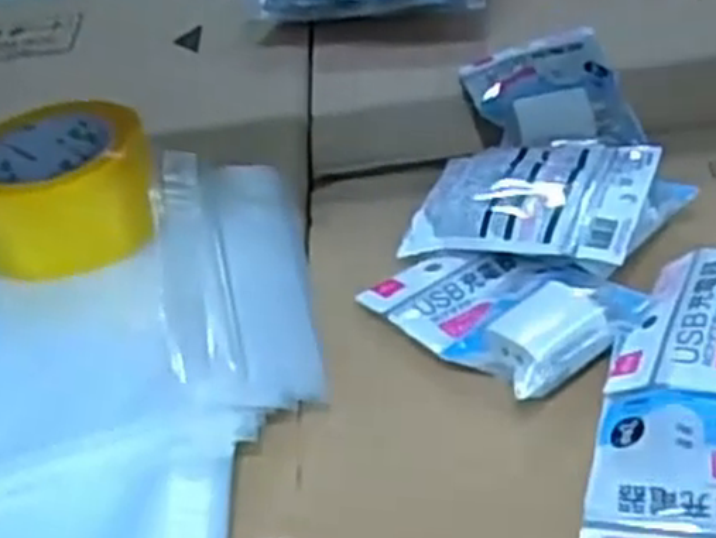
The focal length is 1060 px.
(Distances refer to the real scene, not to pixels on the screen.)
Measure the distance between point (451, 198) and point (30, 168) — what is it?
0.255 metres

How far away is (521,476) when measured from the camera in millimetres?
471

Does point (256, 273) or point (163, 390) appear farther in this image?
point (256, 273)

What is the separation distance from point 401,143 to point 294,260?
142 millimetres

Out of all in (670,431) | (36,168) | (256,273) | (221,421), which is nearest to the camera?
(670,431)

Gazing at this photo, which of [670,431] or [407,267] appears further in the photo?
[407,267]

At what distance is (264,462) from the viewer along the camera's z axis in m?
0.497

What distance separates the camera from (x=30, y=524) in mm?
489

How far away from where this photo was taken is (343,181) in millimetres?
668

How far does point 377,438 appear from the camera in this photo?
0.500 meters

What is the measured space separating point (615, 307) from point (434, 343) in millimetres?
91

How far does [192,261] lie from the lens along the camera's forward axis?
55.0cm

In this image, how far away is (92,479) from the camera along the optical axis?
49.4 cm

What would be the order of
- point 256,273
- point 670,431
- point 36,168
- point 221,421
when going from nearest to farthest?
point 670,431 < point 221,421 < point 256,273 < point 36,168

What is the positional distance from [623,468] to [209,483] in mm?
179

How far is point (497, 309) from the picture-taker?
0.528 metres

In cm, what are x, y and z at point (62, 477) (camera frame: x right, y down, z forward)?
(-13.3, 9.4, 49.9)

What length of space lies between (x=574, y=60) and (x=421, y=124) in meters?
0.110

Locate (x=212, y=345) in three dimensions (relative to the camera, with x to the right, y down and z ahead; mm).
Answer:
(-68, 36, 511)

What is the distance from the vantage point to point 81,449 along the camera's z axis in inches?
19.88

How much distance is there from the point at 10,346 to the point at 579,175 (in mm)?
310

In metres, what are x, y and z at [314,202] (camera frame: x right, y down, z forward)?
(-0.026, -0.041, 0.650)

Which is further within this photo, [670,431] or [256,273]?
[256,273]
